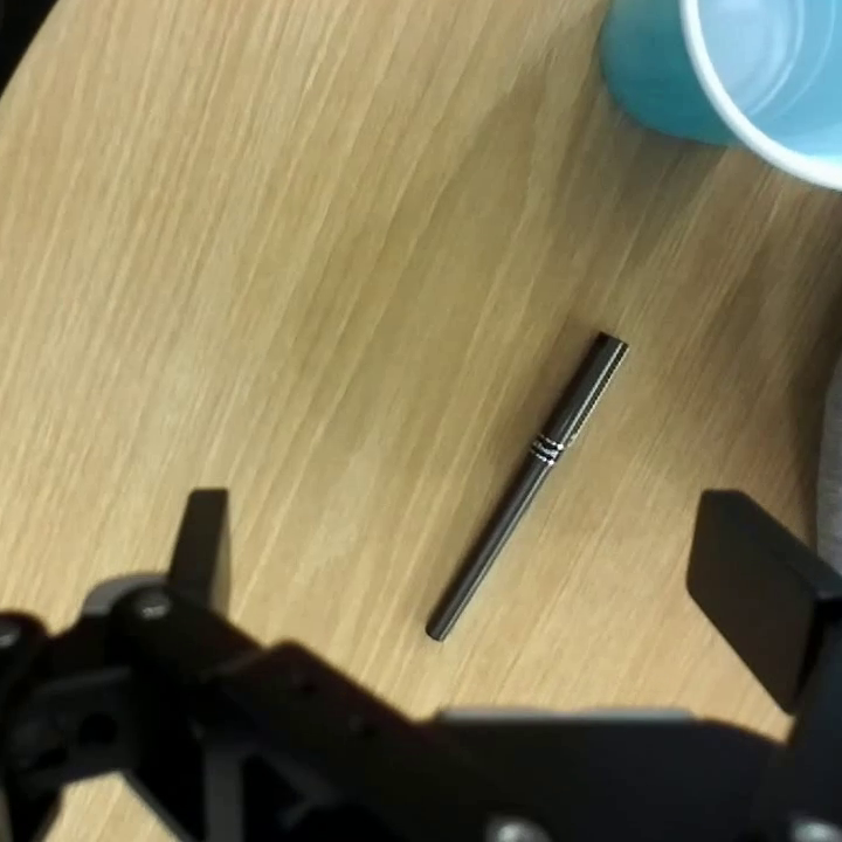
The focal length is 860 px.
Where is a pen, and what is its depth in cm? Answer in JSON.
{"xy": [523, 492], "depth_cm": 32.1}
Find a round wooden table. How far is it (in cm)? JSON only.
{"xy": [69, 351], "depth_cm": 31.8}
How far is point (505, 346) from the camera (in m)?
0.313
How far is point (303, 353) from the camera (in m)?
0.316
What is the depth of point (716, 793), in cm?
8.5
